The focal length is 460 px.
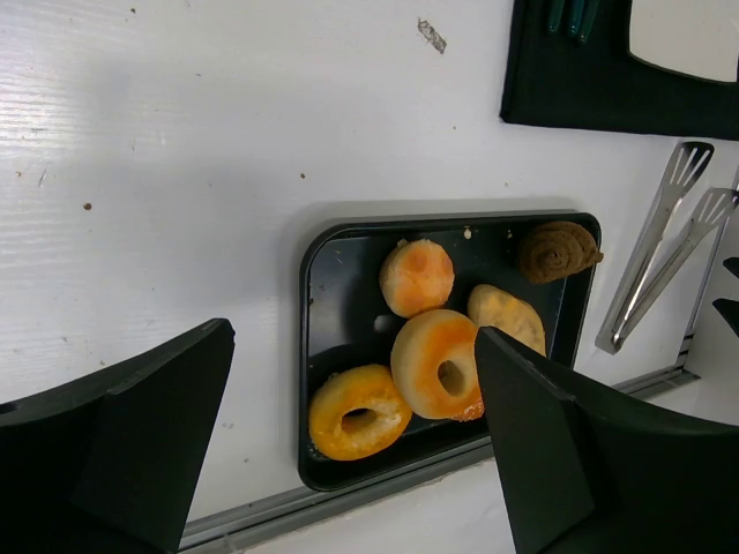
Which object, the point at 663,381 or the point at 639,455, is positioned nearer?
the point at 639,455

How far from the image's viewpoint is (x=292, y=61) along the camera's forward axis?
295 mm

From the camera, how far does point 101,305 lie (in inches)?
11.10

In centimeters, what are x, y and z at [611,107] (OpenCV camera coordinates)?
(24.0, -17.2, 44.6)

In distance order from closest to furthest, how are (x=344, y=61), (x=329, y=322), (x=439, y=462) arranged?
(x=344, y=61), (x=329, y=322), (x=439, y=462)

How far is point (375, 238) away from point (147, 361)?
10.89 inches

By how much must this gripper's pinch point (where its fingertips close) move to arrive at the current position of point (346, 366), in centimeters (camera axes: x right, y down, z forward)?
(-1.3, 5.7, 24.4)

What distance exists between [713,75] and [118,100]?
1.944ft

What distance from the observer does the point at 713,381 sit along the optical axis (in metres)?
0.77

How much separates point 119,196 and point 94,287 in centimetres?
5.9

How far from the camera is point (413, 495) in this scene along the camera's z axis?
1.587 ft

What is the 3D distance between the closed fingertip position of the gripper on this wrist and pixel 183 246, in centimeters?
19.1

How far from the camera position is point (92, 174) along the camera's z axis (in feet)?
0.85

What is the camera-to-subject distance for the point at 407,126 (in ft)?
1.16

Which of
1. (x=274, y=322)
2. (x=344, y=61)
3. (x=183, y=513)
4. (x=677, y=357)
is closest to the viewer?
(x=183, y=513)

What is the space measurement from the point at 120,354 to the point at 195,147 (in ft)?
0.47

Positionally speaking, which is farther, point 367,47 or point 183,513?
point 367,47

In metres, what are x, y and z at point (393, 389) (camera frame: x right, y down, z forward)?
(0.020, 0.090, 0.378)

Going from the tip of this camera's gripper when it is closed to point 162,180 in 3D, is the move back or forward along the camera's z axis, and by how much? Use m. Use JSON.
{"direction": "forward", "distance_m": 0.129}

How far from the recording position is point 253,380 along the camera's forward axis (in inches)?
13.89

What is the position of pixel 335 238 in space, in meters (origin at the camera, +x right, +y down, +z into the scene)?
(-0.026, -0.032, 0.342)

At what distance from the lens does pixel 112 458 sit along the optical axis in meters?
0.08

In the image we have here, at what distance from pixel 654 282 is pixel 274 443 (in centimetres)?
53.8

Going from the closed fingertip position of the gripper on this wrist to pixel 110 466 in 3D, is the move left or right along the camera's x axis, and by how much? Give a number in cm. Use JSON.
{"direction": "left", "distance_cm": 4.0}

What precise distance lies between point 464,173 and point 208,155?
0.21 m

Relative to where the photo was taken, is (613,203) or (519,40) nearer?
(519,40)

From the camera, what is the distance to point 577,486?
0.257 feet
